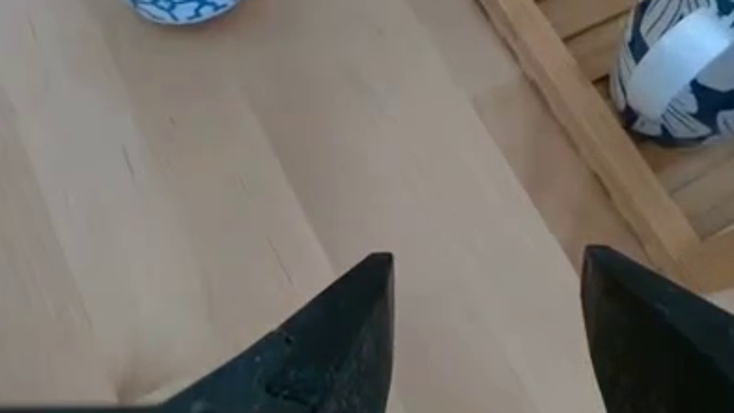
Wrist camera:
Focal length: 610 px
Operator: Compute the distance along the gripper's forward axis from the finger tips to the handle near (701, 38). Give it in inches. No need to be exact.
Robot: 4 in
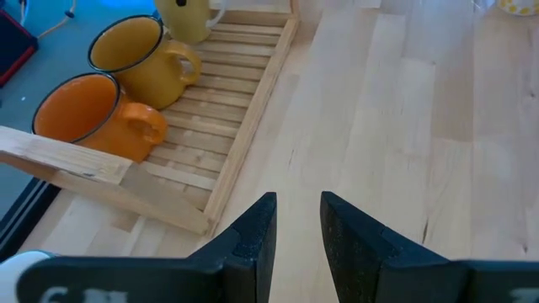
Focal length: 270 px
Operator: Compute the distance along the gripper's forward axis from the finger tips to the orange mug near (87, 116). Give it in inches. No need to be exact.
Robot: 10 in
